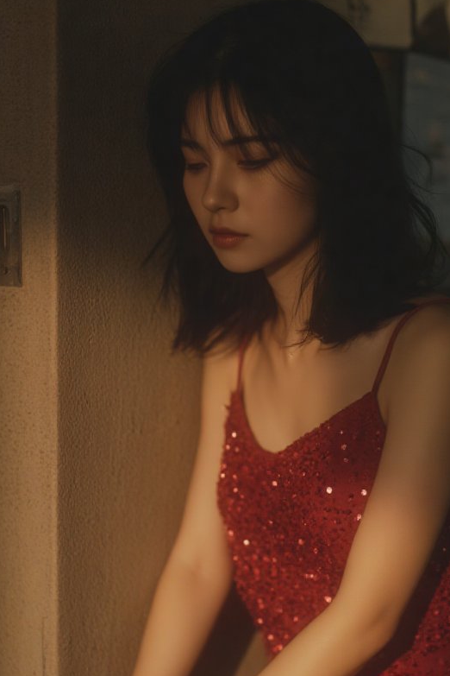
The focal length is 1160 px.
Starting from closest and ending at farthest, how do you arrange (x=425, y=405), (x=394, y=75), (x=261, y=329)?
(x=425, y=405) → (x=261, y=329) → (x=394, y=75)

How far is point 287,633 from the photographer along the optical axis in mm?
1361

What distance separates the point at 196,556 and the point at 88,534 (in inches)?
6.5

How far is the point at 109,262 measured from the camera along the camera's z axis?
132cm

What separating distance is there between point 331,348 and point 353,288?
0.08 m

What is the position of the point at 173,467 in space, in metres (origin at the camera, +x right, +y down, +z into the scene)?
(-0.06, 0.16, 1.46)

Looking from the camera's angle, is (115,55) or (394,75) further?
(394,75)

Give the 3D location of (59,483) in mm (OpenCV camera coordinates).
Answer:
(-182, 160, 1263)

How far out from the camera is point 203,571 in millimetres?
1409

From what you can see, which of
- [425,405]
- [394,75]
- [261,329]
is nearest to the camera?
[425,405]

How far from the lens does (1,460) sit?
1.30m

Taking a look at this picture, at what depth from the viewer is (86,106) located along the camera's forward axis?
1268mm

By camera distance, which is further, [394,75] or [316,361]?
[394,75]

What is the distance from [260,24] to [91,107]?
0.65ft

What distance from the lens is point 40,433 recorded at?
1.27 m

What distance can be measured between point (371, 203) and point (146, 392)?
34cm

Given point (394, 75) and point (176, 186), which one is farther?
point (394, 75)

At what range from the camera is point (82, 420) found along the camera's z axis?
1.30 metres

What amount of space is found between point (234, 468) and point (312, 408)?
0.12 m

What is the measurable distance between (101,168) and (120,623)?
1.75ft

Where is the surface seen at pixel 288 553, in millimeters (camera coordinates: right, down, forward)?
(74, 251, 1344)

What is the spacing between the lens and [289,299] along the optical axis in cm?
139

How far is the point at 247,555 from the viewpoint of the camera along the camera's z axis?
1385 millimetres
